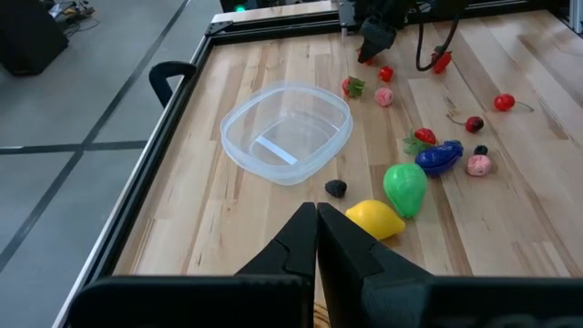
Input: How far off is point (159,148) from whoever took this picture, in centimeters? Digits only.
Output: 49.1
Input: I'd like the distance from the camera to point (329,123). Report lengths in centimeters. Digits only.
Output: 48.6
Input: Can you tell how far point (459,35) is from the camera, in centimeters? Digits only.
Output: 61.3
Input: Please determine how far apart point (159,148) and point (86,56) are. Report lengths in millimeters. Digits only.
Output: 3485
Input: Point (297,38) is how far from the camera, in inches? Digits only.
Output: 27.5
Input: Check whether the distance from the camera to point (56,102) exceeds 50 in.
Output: Yes.
